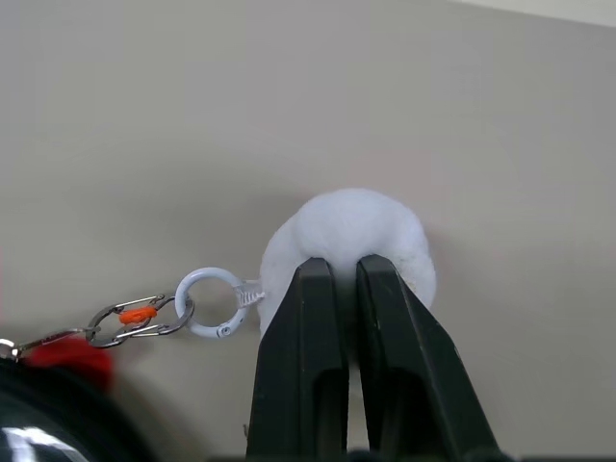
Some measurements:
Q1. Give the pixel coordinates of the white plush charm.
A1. (348, 232)

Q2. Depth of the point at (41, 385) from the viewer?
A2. about 0.123 m

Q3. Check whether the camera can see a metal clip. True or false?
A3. true

